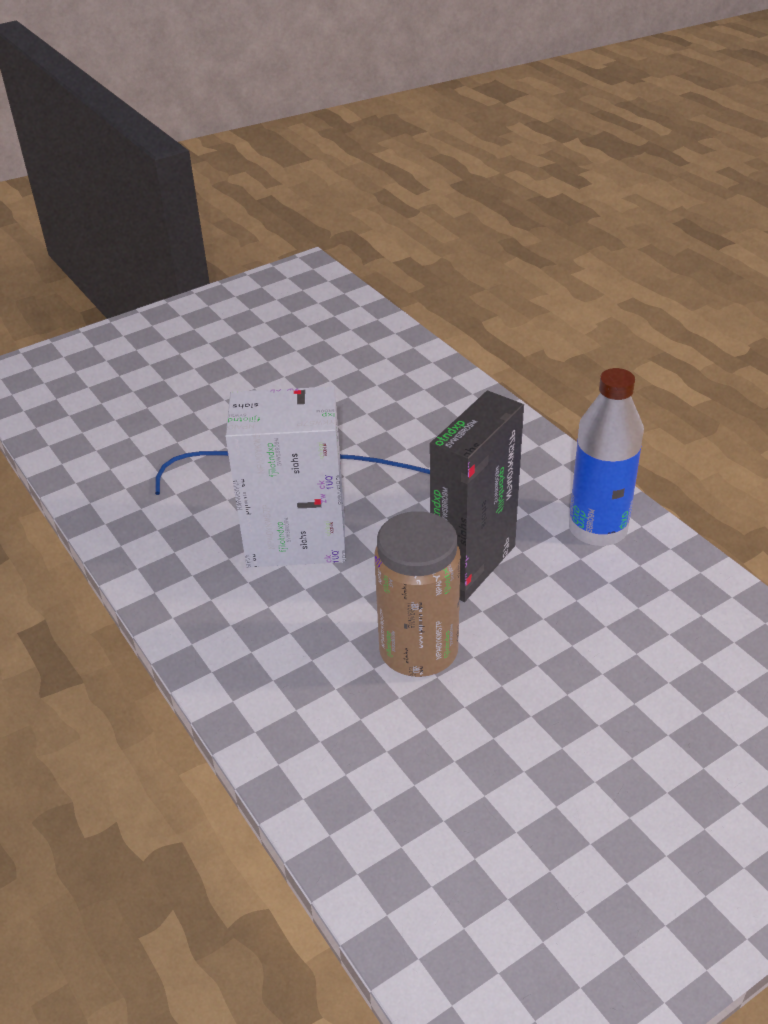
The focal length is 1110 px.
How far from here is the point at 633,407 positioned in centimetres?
98.2

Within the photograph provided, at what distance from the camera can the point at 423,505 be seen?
1.116 meters

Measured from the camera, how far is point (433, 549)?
870mm

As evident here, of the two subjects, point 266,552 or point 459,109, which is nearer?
point 266,552

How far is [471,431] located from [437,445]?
34mm

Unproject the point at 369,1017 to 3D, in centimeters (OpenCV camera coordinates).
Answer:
(-1.8, 62.2, 136.5)

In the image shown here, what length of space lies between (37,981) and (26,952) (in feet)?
0.149

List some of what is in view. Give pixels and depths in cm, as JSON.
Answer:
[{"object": "box", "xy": [287, 475], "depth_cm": 98.3}, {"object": "bottle", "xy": [606, 462], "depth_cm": 99.6}]

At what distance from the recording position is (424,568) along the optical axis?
0.861 metres

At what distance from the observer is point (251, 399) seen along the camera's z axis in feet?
3.247

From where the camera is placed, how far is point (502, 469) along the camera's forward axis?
0.969 metres

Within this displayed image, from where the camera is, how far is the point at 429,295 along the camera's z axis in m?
2.634

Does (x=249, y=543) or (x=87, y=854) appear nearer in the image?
(x=249, y=543)

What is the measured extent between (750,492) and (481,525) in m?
1.247

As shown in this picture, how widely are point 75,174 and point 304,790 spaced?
6.052ft

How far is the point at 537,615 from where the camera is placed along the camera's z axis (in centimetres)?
99.9

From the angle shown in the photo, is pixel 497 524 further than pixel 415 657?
Yes

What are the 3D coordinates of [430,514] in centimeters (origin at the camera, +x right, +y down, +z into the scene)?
(3.8, 0.2, 90.0)
